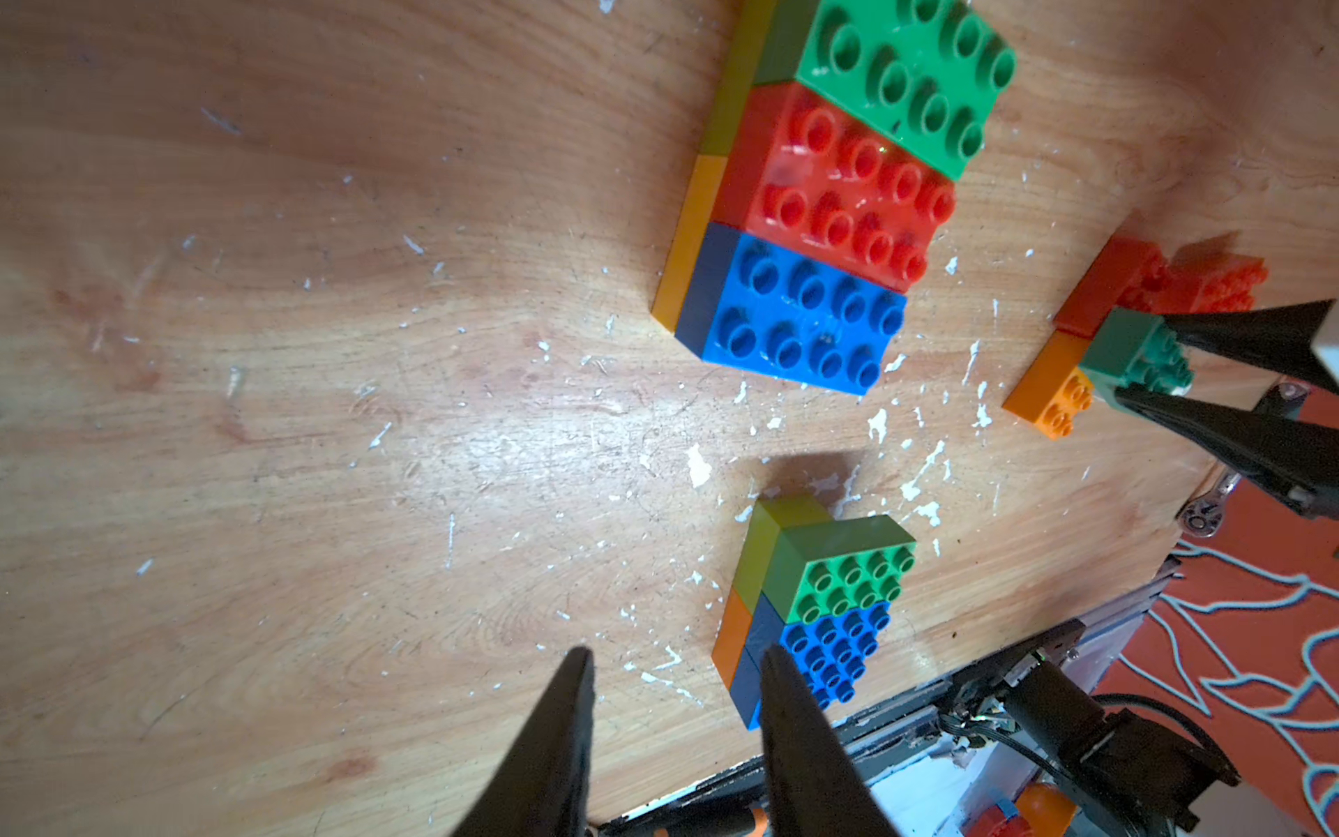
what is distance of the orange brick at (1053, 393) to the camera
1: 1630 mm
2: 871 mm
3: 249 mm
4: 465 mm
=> 3
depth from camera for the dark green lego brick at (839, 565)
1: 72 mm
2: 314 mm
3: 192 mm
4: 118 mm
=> 3
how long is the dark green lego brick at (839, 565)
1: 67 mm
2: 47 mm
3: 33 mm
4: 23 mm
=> 1
